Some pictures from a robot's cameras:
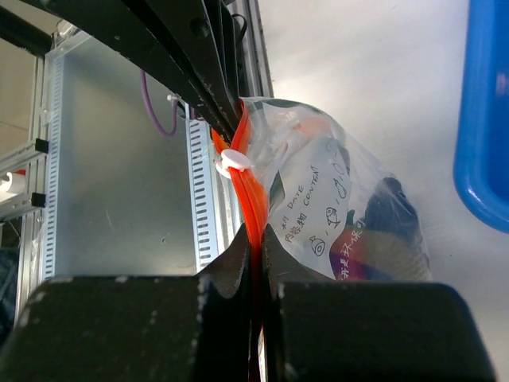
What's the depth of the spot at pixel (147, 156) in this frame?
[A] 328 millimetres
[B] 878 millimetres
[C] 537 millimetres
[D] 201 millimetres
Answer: [C]
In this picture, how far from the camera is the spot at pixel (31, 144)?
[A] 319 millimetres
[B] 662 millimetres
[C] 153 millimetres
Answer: [B]
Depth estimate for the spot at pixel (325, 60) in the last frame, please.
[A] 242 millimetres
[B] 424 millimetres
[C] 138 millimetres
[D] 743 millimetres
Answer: [B]
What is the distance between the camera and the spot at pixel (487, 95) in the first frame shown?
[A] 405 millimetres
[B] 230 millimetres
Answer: [B]
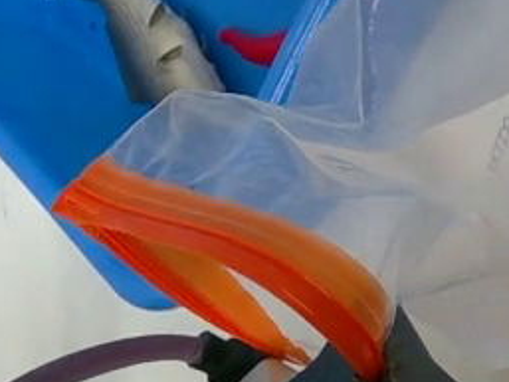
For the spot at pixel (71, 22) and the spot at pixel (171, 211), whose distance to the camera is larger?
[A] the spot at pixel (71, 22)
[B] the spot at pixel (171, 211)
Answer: [A]
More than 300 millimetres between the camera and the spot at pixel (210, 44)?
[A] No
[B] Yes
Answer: [B]
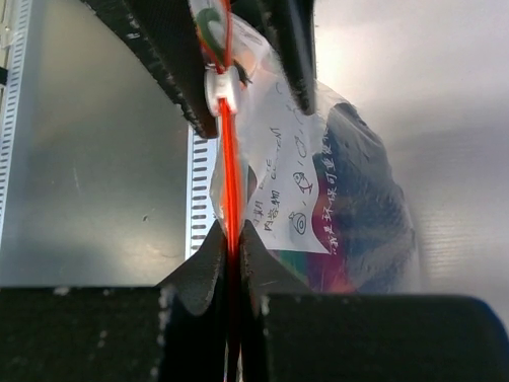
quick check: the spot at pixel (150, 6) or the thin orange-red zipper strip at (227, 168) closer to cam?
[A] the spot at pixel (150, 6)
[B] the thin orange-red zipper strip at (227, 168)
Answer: [A]
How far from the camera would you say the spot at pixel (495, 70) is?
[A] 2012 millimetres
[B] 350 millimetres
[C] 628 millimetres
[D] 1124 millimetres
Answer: [B]
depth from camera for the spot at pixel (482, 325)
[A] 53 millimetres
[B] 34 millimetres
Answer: [B]
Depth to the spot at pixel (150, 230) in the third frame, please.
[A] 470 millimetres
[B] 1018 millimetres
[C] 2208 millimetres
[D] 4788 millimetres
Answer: [A]
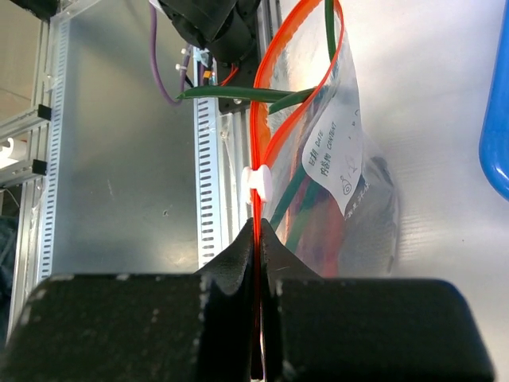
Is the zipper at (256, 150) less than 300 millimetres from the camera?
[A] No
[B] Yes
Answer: [B]
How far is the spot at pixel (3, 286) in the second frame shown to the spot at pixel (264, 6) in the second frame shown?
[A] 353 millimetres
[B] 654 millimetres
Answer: [A]
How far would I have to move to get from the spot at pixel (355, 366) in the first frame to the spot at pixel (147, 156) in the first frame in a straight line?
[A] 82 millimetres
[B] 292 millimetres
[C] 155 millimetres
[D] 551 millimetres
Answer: [D]
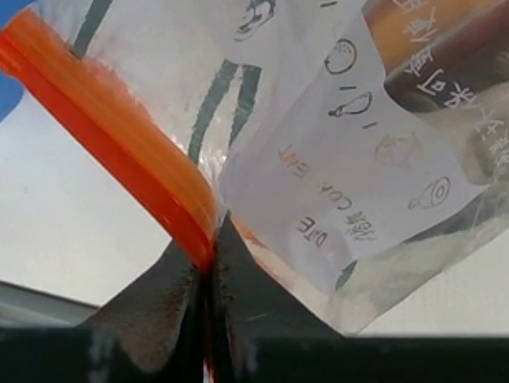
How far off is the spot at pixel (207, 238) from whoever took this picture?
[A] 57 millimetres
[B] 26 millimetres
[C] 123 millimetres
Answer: [C]
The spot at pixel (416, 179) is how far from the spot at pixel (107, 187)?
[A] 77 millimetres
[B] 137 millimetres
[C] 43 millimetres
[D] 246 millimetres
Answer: [D]
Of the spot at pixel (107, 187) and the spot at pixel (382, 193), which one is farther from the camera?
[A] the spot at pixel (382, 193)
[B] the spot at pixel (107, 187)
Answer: [B]
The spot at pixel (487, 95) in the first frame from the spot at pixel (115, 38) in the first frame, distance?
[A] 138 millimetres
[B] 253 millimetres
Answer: [B]
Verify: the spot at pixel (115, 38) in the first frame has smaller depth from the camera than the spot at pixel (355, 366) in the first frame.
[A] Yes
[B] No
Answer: [B]
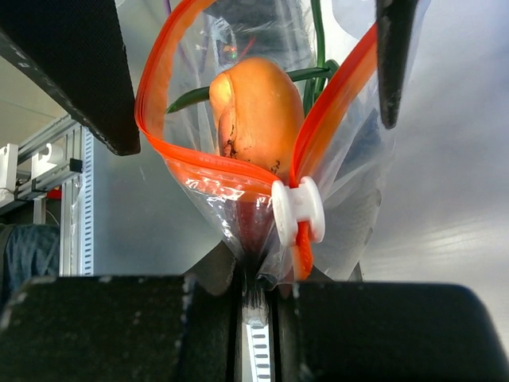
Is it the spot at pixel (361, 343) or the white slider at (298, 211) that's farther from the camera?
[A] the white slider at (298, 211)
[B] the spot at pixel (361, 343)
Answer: [A]
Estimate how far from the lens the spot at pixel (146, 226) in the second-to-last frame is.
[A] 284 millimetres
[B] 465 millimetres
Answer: [B]
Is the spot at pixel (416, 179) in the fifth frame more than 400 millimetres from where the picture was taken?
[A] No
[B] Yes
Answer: [A]
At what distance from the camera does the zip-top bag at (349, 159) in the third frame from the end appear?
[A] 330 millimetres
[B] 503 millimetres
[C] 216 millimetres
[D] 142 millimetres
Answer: [C]
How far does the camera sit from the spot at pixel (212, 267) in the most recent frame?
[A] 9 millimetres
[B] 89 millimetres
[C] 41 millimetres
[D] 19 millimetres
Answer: [B]
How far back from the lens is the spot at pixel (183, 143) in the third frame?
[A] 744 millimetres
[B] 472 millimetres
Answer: [B]
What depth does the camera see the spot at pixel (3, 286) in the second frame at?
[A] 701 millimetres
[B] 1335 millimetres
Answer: [A]
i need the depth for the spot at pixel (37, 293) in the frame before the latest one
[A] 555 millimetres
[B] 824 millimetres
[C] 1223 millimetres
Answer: [A]
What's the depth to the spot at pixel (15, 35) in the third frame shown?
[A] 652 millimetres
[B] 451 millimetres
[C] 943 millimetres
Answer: [A]
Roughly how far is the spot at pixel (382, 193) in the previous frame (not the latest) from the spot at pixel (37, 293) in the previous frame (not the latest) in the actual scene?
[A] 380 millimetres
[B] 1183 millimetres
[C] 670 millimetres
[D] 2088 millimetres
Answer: [A]
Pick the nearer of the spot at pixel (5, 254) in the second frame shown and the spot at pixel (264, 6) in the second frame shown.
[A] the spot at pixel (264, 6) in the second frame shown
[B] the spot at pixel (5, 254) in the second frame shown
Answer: [A]
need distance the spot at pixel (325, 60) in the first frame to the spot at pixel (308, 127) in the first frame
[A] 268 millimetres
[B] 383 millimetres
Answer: [A]
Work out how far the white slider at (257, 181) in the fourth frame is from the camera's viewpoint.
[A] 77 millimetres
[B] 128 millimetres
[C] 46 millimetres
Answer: [B]
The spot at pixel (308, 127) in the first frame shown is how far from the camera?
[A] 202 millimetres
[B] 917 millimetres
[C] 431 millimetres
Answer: [A]
